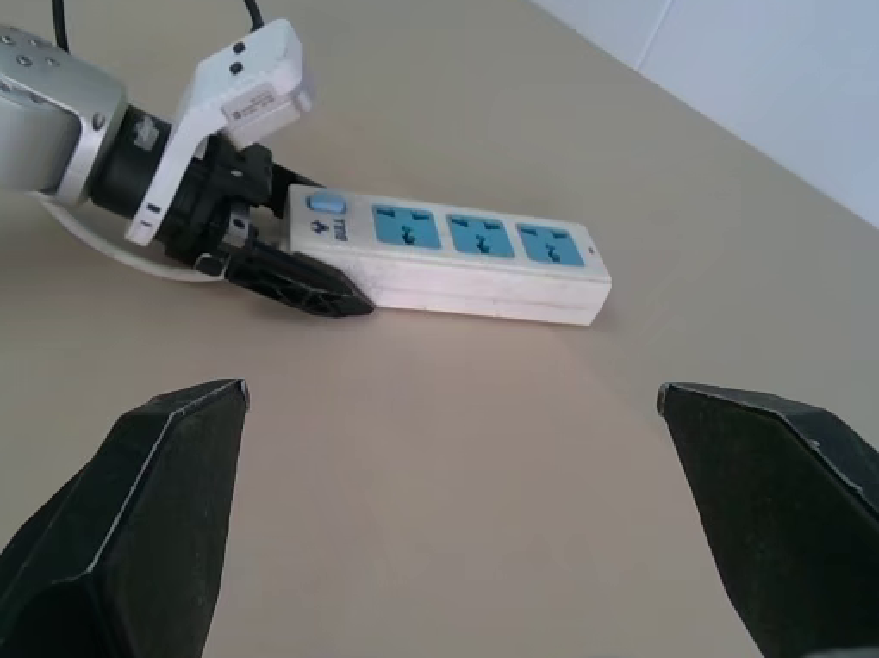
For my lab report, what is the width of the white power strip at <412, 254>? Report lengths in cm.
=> About 5.7 centimetres across.
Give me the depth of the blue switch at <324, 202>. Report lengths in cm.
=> 34.9 centimetres or so.
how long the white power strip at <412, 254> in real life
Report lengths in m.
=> Somewhere around 0.174 metres.
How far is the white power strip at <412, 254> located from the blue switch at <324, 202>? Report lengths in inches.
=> About 2.1 inches.
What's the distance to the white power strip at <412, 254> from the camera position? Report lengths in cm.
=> 34.2 centimetres.
